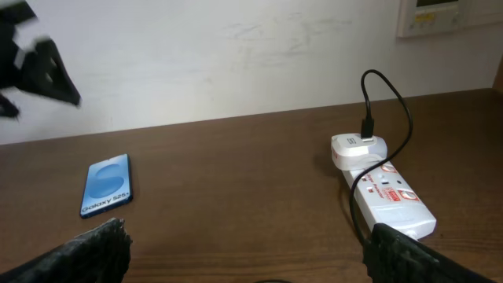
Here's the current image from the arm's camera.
**Which side would I find the phone at pixel (107,191) on relative to my fingers, left or right?**
left

**By how much should the gripper move forward to bring its tips level with the phone at pixel (107,191) (centimetres)?**
26.6 centimetres

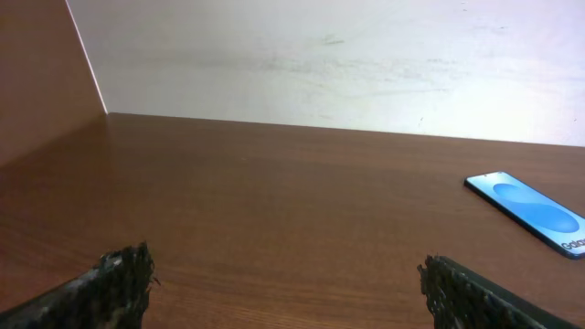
**Which side would I find the phone at pixel (551,222) on relative to my fingers, left or right?**
right

**By how much should the gripper move forward to bring its tips level with the phone at pixel (551,222) (centimetres)?**
22.0 centimetres

